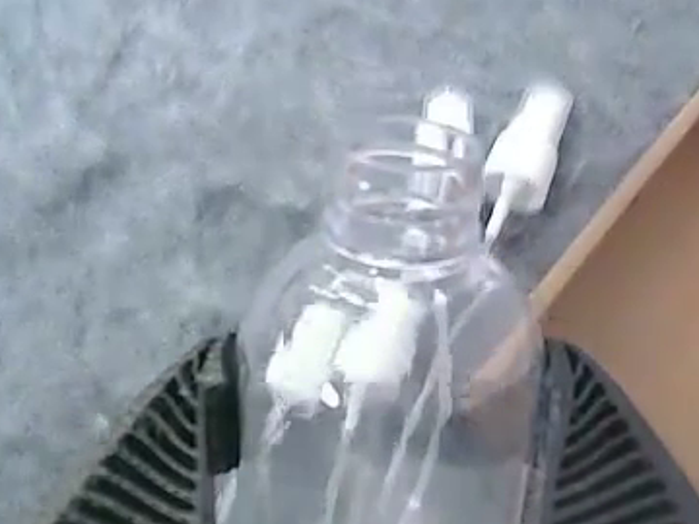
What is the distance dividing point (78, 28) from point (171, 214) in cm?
8.2

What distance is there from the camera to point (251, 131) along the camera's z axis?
1.039 feet

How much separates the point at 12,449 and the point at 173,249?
77mm

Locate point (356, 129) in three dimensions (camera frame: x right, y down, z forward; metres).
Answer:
(0.002, -0.049, 0.320)

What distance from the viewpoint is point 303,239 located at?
30.3cm

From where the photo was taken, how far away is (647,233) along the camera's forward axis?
328 millimetres

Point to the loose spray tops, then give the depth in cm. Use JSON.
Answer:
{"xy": [531, 131], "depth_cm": 31.5}

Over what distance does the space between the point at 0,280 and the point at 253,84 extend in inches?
4.28

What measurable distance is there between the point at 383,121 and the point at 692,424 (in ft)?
0.507

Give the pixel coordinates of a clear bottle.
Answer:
[377,441]

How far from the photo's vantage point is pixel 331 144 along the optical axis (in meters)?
0.317

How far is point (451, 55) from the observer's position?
0.337 meters

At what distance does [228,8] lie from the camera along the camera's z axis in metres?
0.335

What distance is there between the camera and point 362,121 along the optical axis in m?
0.322

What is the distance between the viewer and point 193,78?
0.323 metres

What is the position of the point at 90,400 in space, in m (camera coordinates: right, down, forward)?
(-0.079, 0.042, 0.279)
